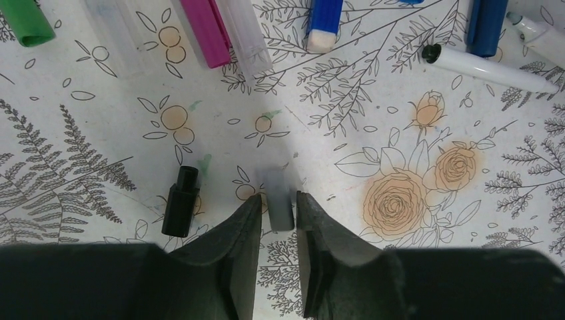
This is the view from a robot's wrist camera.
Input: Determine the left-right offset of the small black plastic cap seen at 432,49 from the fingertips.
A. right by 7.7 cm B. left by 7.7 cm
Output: A
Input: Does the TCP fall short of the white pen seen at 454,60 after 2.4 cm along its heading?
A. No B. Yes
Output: B
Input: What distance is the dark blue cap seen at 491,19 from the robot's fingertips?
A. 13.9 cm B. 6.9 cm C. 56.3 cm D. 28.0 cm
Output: A
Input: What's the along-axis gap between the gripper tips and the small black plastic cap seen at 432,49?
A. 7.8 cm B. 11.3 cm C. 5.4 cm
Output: C
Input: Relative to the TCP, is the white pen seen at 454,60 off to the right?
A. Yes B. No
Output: A
